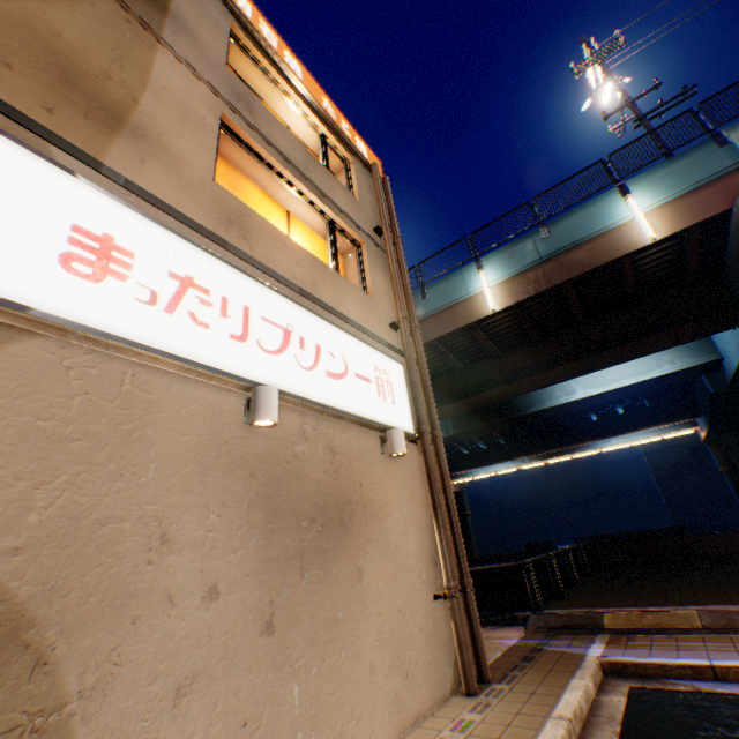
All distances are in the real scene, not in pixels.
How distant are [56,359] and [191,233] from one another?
222cm

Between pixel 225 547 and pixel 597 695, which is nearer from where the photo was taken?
pixel 225 547

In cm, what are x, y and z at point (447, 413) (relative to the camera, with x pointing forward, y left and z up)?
(1892, -399, -228)

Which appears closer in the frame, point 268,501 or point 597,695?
point 268,501

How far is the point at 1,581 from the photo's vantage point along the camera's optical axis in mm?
2244

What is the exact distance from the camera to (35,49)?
144 inches

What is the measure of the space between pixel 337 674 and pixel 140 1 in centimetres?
896

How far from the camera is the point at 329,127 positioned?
939cm

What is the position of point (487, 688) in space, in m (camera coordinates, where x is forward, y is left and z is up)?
(5.32, -1.70, -4.60)

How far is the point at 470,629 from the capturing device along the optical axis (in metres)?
5.88

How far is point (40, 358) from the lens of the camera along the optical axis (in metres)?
2.80

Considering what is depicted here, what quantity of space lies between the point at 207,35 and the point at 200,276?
527 cm

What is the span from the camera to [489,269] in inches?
562

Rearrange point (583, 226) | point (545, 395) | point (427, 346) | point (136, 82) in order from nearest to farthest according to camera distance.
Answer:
point (136, 82) → point (583, 226) → point (427, 346) → point (545, 395)

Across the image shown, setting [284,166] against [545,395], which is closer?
[284,166]

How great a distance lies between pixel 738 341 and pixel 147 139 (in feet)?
61.7

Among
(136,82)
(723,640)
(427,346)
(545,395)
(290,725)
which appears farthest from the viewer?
(545,395)

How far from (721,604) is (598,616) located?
2.38 meters

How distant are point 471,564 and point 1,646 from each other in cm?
2085

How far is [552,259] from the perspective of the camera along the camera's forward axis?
12.9 meters

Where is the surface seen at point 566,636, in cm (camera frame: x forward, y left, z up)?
(739, -394, -534)

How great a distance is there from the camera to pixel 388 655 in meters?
4.60

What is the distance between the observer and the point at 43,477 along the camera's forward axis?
2566 mm
